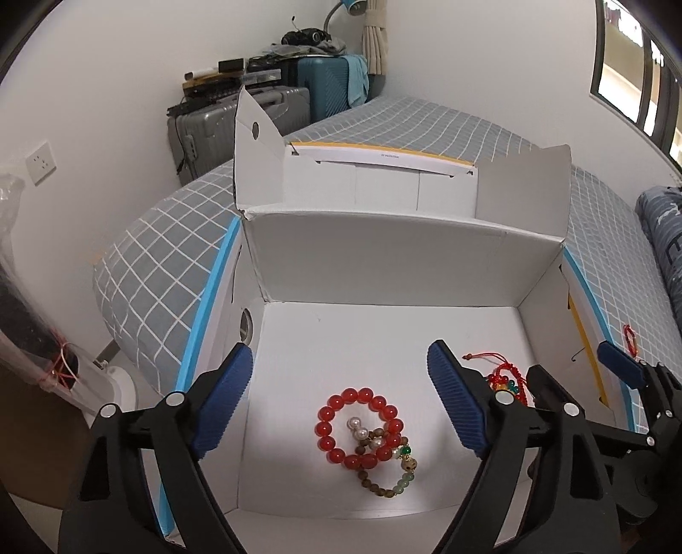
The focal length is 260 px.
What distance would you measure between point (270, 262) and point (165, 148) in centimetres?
75.7

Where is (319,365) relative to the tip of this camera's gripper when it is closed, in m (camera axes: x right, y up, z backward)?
(-0.018, -0.047, -0.109)

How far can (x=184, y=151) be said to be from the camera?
0.598m

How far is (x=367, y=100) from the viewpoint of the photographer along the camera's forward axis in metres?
1.047

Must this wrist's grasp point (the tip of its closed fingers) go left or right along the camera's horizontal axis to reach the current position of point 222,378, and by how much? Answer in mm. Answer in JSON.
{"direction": "left", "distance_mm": 41}

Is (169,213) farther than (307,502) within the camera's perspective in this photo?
Yes

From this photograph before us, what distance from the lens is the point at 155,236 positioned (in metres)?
0.339

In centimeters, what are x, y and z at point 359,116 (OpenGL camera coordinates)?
(7.3, 59.1, -81.2)

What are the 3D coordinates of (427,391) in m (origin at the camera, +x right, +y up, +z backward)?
(0.084, -0.106, -0.225)

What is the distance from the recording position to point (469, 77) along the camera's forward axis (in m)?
0.783

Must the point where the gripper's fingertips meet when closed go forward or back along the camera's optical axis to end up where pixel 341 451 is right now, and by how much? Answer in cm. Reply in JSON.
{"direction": "forward", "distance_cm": 5.4}

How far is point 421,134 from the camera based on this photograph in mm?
760

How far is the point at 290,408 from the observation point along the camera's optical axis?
0.690ft

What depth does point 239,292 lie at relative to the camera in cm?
20.2

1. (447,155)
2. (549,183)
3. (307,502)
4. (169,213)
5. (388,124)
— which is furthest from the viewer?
(388,124)

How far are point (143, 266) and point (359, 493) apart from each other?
0.384 m

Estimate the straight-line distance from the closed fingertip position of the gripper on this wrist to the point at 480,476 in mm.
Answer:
96

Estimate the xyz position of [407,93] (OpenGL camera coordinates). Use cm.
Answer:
(32.8, 89.6, -99.2)

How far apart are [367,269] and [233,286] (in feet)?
0.400

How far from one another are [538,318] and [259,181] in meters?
0.357

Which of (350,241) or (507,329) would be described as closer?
(350,241)

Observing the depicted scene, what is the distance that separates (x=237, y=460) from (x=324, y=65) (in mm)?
1059

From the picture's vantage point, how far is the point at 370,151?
39.2 cm

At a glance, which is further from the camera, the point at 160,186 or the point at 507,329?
the point at 160,186

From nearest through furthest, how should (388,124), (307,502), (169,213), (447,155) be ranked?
(307,502) < (169,213) < (447,155) < (388,124)

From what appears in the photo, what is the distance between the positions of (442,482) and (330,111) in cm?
108.0

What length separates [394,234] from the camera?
0.213 m
